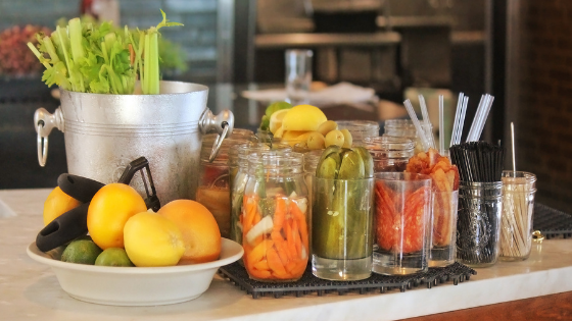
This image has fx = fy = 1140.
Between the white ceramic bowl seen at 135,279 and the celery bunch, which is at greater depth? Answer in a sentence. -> Of the white ceramic bowl seen at 135,279 and the celery bunch, the camera is farther from the celery bunch.
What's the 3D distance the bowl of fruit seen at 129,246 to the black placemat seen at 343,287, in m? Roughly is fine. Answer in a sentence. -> The bowl of fruit seen at 129,246 and the black placemat seen at 343,287 are 0.3 m apart.
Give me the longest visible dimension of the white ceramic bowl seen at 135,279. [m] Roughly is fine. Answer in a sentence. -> The maximum extent of the white ceramic bowl seen at 135,279 is roughly 0.3 m.
